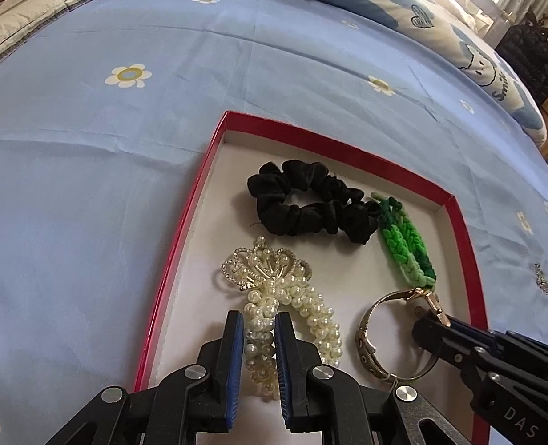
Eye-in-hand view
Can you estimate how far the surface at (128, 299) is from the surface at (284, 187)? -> Looks like 11.0 cm.
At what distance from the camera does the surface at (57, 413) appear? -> I'd estimate 7.5 cm.
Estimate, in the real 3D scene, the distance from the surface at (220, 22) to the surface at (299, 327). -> They're about 41.3 cm apart.
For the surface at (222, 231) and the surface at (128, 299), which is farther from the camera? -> That would be the surface at (222, 231).
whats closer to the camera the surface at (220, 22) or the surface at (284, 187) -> The surface at (284, 187) is closer to the camera.
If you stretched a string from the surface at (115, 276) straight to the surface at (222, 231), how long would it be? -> roughly 6.6 cm
